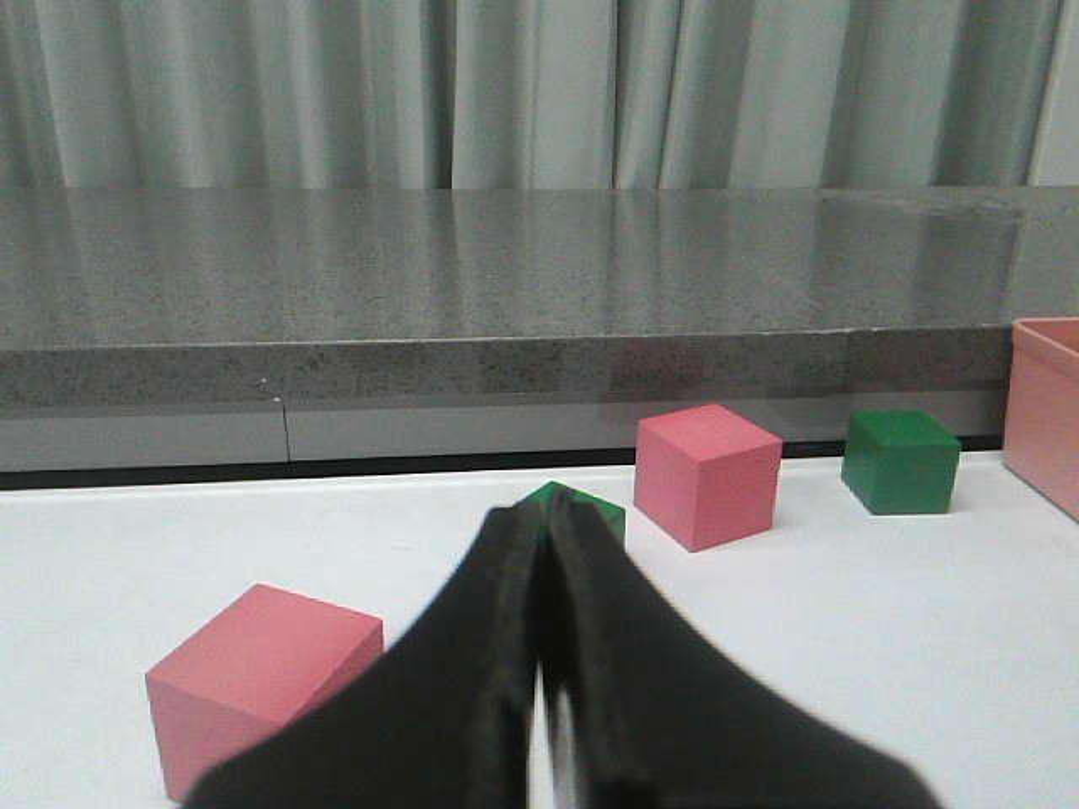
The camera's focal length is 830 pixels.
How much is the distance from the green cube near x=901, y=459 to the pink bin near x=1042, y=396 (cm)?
The distance is about 11.0 cm.
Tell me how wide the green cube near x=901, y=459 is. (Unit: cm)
Something like 6.8 cm.
